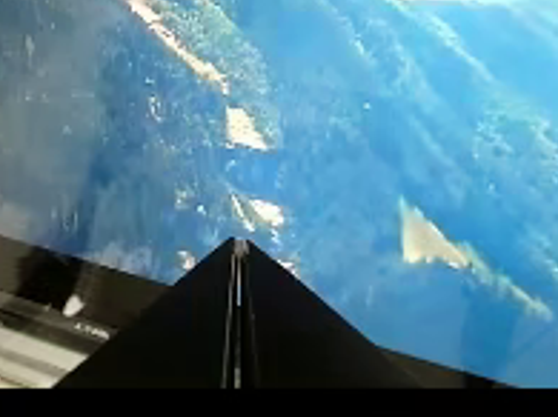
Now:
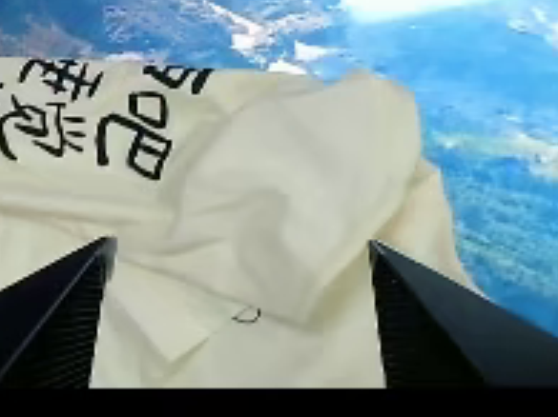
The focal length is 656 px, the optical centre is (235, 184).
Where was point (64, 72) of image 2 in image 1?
out of view
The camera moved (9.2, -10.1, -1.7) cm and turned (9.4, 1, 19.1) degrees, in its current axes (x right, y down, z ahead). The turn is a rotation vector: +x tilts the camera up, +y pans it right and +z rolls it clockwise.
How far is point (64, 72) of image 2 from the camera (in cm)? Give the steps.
Match in image 1: out of view, so can't triangulate
Depth by eye ~ 47.4 cm
